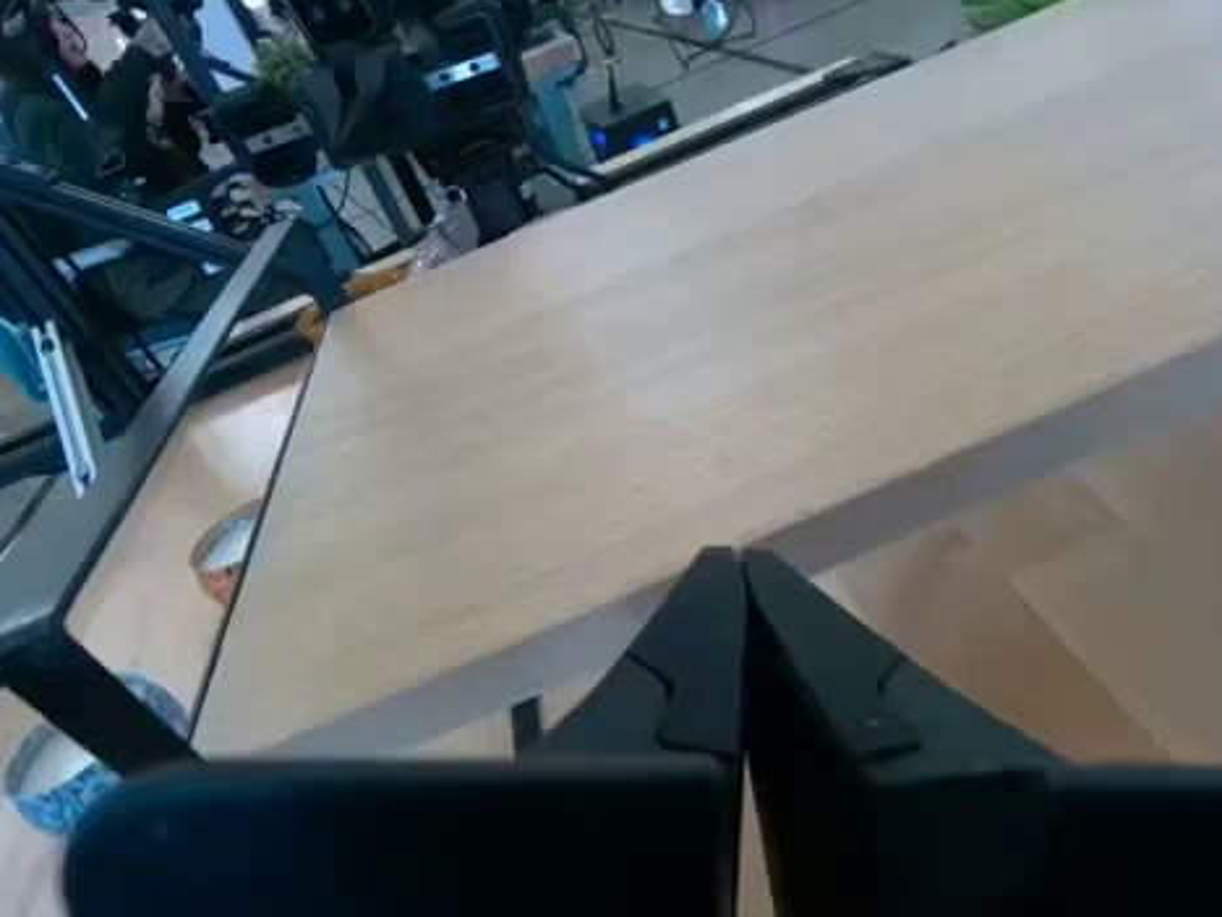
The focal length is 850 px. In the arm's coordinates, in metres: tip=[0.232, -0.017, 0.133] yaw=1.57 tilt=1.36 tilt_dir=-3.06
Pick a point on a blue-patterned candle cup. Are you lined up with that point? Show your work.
Blue-patterned candle cup: at (56, 782)
Where the gripper would land, going straight down: (763, 625)
Error right in the image ≈ -0.302 m
Error up in the image ≈ 0.116 m, ignoring height (the point only appears below the landing spot because of the viewpoint)
Image right, in the arm's axes = (cos(yaw), sin(yaw)) = (cos(1.57), sin(1.57)) = (0.001, 1.000)
Image up, in the arm's axes = (-sin(yaw), cos(yaw)) = (-1.000, 0.001)
Move = error right × image right + error up × image up = -0.302 × (0.001, 1.000) + 0.116 × (-1.000, 0.001) = (-0.116, -0.302) m
Target = tip + move = (0.232, -0.017) + (-0.116, -0.302) = (0.116, -0.319) m
Distance to move = √((-0.116)² + (-0.302)²) = 0.324 m
Lined up (within 0.02 m)? 0.324 ≥ 0.02, so no
